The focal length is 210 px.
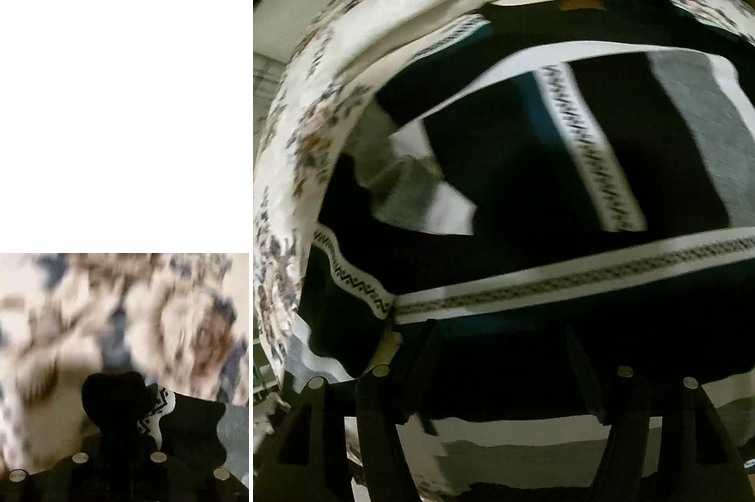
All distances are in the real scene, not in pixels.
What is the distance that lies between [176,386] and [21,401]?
0.548 ft

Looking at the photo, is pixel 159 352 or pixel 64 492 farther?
pixel 159 352

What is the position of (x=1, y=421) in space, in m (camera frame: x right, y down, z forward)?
(-0.118, 0.045, 0.168)

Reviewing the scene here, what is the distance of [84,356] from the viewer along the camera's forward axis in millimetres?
208

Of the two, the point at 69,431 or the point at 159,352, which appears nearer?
the point at 69,431

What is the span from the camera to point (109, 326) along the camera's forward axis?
0.224 m

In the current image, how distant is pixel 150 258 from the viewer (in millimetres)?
274

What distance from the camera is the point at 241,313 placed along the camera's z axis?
304 mm

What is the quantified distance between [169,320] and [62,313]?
13.2 cm

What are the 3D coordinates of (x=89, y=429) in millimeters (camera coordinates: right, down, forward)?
(-33, 51, 191)

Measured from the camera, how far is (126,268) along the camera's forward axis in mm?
254

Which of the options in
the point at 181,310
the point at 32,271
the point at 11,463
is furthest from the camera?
the point at 181,310

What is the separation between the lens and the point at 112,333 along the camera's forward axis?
0.223 m

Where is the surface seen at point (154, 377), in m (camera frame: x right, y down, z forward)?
(0.033, 0.000, 0.224)

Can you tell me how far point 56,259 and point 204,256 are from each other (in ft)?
0.891

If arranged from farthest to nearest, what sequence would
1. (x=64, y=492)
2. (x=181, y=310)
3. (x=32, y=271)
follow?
(x=181, y=310) > (x=32, y=271) > (x=64, y=492)

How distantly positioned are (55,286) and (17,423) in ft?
0.535

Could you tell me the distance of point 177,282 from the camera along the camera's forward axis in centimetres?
27.4

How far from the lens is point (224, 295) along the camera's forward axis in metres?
0.301

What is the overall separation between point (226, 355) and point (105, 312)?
0.588 ft

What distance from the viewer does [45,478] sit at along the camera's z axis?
0.223ft

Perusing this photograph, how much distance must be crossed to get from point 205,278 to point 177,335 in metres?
0.145

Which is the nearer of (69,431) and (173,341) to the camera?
(69,431)
